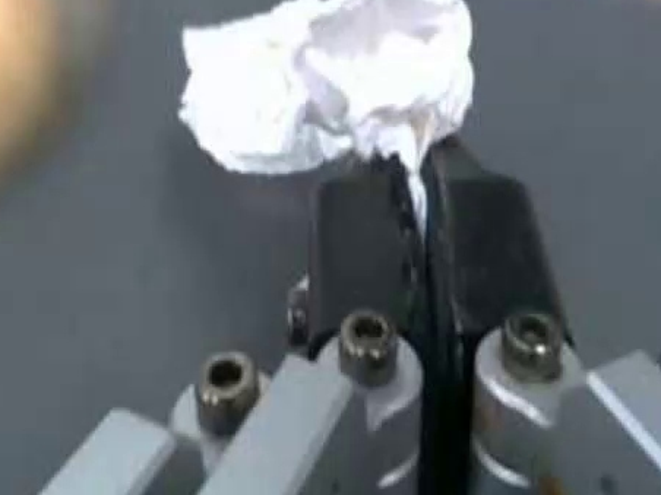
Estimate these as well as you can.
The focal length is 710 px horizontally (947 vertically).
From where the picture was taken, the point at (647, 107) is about one hundred eighty-five millimetres away.
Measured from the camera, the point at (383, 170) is one hundred twenty-five millimetres away.
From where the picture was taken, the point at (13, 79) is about one hundred sixty-seven millimetres away.
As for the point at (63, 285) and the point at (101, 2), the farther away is the point at (101, 2).
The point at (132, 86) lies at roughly one hundred ninety millimetres from the camera.
